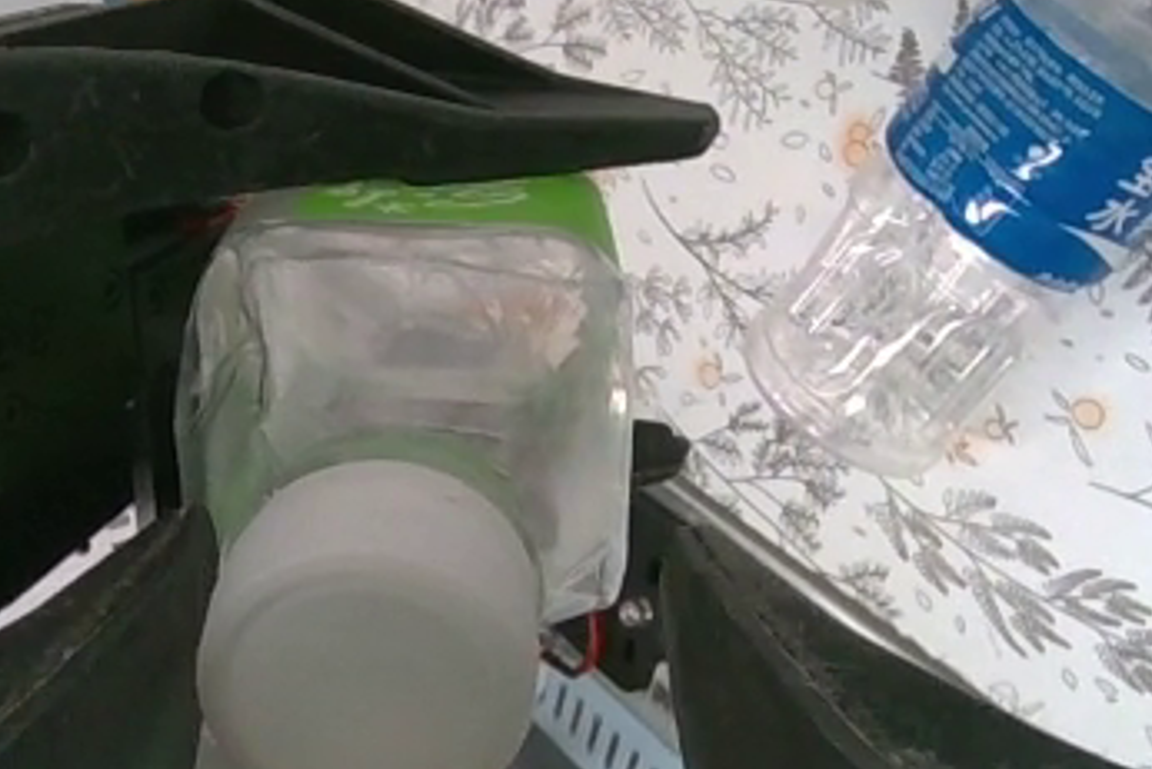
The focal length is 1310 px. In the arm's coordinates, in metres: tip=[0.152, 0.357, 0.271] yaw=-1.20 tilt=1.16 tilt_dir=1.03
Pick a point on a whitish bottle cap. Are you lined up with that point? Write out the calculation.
Whitish bottle cap: pixel (371, 660)
Going straight down, the gripper lands at: (586, 523)
Error right in the picture ≈ 0.024 m, after correcting for the viewing angle (in raw pixels, the point is left of the landing spot)
Error up in the picture ≈ -0.004 m
Picture right, in the arm's axes = (cos(yaw), sin(yaw)) = (cos(-1.20), sin(-1.20)) = (0.362, -0.932)
Picture up, in the arm's axes = (-sin(yaw), cos(yaw)) = (0.932, 0.362)
Move = error right × picture right + error up × picture up = 0.024 × (0.362, -0.932) + (-0.004) × (0.932, 0.362) = (0.005, -0.024) m
Target = tip + move = (0.152, 0.357) + (0.005, -0.024) = (0.157, 0.333) m
Length of the move = √(0.005² + (-0.024)²) = 0.025 m
Lined up (within 0.02 m)? 0.025 ≥ 0.02, so no
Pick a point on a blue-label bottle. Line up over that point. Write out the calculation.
Blue-label bottle: pixel (1030, 164)
Going straight down, the gripper lands at: (586, 523)
Error right in the picture ≈ -0.048 m, after correcting for the viewing angle (in raw pixels, the point is right of the landing spot)
Error up in the picture ≈ 0.058 m
Picture right, in the arm's axes = (cos(yaw), sin(yaw)) = (cos(-1.20), sin(-1.20)) = (0.362, -0.932)
Picture up, in the arm's axes = (-sin(yaw), cos(yaw)) = (0.932, 0.362)
Move = error right × picture right + error up × picture up = -0.048 × (0.362, -0.932) + 0.058 × (0.932, 0.362) = (0.037, 0.066) m
Target = tip + move = (0.152, 0.357) + (0.037, 0.066) = (0.189, 0.423) m
Length of the move = √(0.037² + 0.066²) = 0.076 m
Lined up to begin with (within 0.02 m)? 0.076 ≥ 0.02, so no
